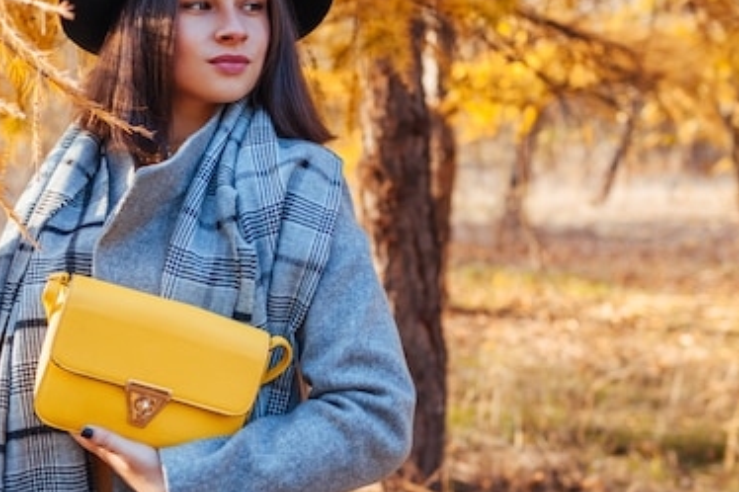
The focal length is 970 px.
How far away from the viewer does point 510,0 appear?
2763 millimetres

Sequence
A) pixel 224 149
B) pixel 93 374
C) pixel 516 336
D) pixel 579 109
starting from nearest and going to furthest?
1. pixel 93 374
2. pixel 224 149
3. pixel 579 109
4. pixel 516 336

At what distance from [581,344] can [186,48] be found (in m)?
5.81

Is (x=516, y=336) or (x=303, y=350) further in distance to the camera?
(x=516, y=336)

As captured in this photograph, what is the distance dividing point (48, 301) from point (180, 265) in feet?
0.67

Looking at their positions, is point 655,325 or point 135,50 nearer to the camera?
point 135,50

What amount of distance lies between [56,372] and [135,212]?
0.29 meters

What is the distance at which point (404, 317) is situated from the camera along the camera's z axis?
3.75m

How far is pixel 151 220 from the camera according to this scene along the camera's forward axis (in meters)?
1.54

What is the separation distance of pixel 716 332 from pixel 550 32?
4191mm

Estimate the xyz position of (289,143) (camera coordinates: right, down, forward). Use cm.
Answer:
(-13, -17, 162)

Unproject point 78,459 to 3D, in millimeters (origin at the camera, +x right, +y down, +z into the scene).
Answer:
(-449, 328, 1499)

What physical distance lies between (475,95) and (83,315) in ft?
11.3

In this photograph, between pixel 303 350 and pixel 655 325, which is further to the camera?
pixel 655 325

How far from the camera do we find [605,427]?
5099 mm

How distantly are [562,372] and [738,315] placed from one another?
2.80 meters

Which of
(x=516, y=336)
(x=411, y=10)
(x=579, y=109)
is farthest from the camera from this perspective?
(x=516, y=336)

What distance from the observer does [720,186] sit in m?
20.5

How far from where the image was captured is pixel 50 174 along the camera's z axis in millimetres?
1669

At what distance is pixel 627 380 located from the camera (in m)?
6.02

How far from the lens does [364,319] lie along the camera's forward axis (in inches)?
57.6

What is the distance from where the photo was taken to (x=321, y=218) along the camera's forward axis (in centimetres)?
151

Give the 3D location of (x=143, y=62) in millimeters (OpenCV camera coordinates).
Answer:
(-374, -304, 1590)
